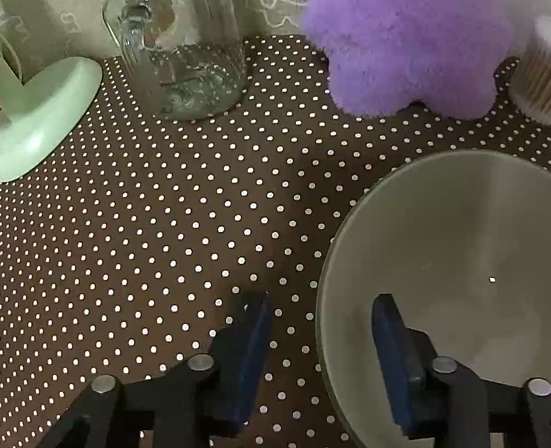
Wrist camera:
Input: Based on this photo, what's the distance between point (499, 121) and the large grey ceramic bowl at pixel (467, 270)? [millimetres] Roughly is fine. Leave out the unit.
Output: 135
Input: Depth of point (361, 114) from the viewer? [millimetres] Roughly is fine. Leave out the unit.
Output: 211
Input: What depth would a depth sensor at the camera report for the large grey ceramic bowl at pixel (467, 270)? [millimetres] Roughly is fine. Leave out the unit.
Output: 139
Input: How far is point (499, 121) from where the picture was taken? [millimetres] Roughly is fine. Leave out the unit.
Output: 196
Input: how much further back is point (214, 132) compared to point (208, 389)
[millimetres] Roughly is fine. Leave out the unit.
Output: 152
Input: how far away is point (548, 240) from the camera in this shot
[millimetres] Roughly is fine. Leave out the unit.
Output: 106
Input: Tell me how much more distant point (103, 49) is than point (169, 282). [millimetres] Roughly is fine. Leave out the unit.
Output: 128
